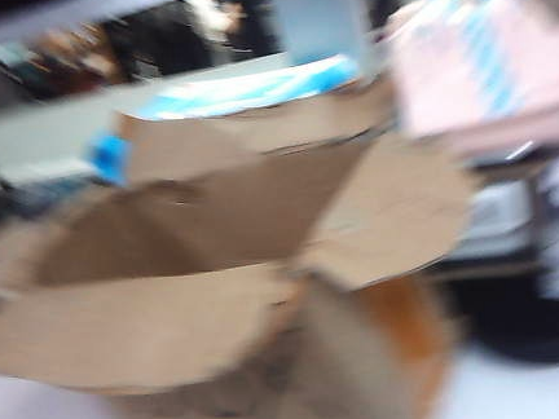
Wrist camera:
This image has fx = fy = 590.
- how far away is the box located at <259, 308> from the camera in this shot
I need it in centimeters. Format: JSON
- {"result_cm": 21.8}
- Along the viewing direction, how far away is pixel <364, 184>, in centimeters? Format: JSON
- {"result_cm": 26.8}
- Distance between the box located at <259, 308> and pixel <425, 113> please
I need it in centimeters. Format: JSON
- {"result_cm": 16.3}
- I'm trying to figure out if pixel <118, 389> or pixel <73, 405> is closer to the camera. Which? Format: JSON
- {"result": "pixel <118, 389>"}
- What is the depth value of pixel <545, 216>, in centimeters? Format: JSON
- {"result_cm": 34.1}
